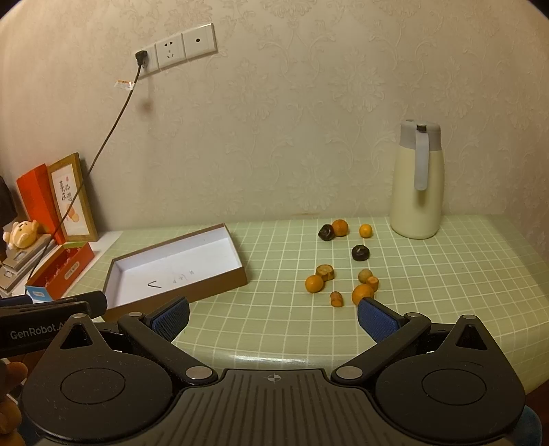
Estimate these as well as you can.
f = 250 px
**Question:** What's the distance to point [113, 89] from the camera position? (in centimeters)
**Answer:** 59.6 centimeters

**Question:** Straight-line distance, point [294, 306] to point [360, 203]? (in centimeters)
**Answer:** 38.1 centimeters

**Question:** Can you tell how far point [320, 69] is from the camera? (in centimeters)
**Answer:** 51.8 centimeters

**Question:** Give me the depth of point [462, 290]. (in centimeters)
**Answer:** 39.9 centimeters

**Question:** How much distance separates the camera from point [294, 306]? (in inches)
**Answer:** 17.9 inches

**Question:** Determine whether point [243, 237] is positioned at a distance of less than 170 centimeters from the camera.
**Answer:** Yes

